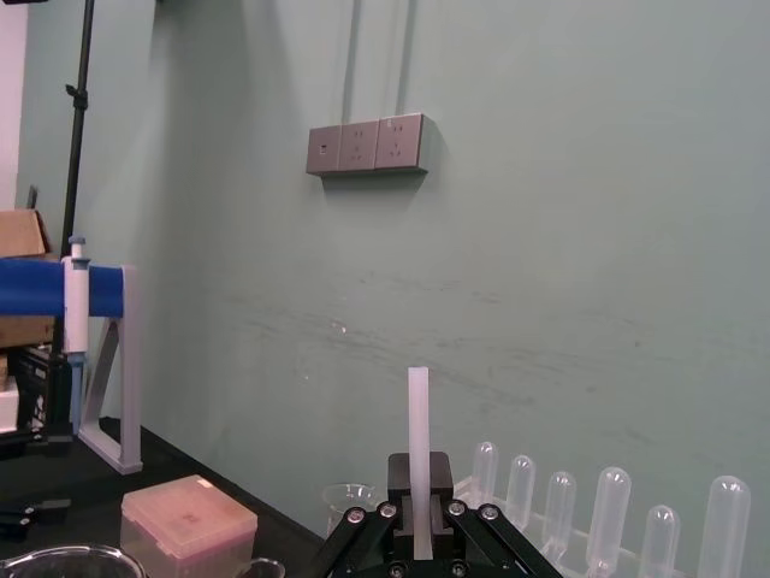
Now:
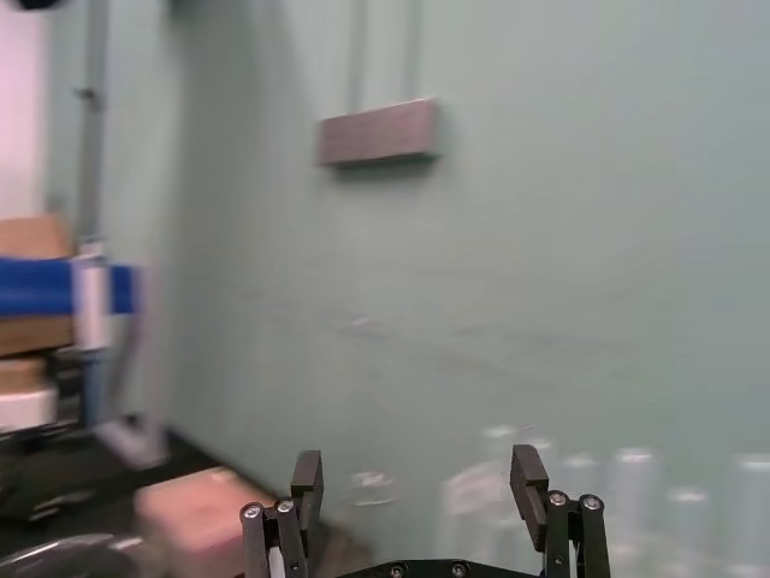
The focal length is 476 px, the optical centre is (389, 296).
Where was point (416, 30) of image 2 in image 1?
[411, 47]
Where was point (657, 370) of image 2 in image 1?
[634, 387]
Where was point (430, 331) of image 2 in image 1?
[414, 343]
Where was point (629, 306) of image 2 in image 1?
[609, 325]
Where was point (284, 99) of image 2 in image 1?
[276, 106]
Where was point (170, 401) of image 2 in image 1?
[146, 405]
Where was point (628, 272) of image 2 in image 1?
[609, 292]
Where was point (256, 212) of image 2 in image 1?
[243, 217]
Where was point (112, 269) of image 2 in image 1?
[98, 270]
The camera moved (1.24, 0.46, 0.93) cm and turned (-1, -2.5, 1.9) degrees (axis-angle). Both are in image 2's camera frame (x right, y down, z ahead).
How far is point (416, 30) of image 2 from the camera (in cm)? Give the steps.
Match in image 1: (411, 47)
Lens distortion: small
Without the rotation = (411, 47) rotated by (1, 2.5, -1.9) degrees = (424, 35)
Parallax in x = 424 - 416 = 8 px, too small to triangulate
Depth by eye ~ 80.5 cm
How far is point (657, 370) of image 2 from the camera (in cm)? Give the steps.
Match in image 1: (634, 387)
Lens distortion: small
Without the rotation = (634, 387) rotated by (1, 2.5, -1.9) degrees = (663, 372)
Parallax in x = 663 - 657 = 6 px, too small to triangulate
Depth by eye ~ 56.8 cm
